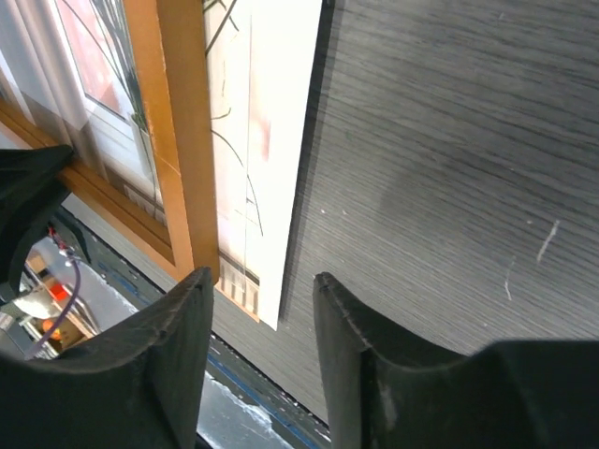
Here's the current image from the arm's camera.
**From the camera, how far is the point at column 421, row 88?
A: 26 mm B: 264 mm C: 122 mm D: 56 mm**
C

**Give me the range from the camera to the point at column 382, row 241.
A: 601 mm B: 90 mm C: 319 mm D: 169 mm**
D

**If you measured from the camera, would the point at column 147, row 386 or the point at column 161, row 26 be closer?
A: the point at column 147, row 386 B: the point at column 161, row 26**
A

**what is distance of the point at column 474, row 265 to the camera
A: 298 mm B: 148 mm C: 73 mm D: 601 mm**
B

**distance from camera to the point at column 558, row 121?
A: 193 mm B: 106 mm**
B

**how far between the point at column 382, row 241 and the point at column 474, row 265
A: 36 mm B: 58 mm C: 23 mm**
A

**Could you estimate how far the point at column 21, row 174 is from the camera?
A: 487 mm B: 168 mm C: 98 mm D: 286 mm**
D

